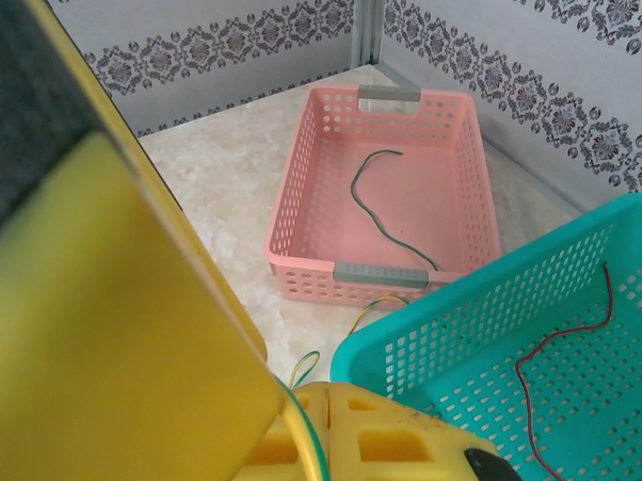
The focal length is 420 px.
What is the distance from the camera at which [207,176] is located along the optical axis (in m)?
0.562

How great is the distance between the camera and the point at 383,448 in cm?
7.1

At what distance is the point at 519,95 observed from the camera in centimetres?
55.2

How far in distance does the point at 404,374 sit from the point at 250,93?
1.880ft

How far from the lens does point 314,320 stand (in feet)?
1.378

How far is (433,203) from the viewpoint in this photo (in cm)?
51.7

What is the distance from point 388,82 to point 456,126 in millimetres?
194

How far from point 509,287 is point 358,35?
0.585m

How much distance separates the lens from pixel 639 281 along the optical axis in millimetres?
395

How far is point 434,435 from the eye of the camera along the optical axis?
0.067 metres

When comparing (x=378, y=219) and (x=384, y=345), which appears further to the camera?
(x=378, y=219)

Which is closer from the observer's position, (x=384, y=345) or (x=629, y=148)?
(x=384, y=345)

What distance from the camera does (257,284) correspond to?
0.449m

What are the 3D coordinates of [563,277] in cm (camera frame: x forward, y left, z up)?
(38.5, -22.7, -3.5)

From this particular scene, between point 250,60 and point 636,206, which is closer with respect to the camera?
point 636,206

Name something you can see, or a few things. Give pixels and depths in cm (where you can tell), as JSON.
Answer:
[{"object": "pink basket", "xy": [307, 282], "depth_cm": 39.6}, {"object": "dark green cable", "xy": [367, 210]}]

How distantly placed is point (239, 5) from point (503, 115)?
1.382 ft

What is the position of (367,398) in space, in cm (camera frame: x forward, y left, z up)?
(8.1, -0.9, -3.1)
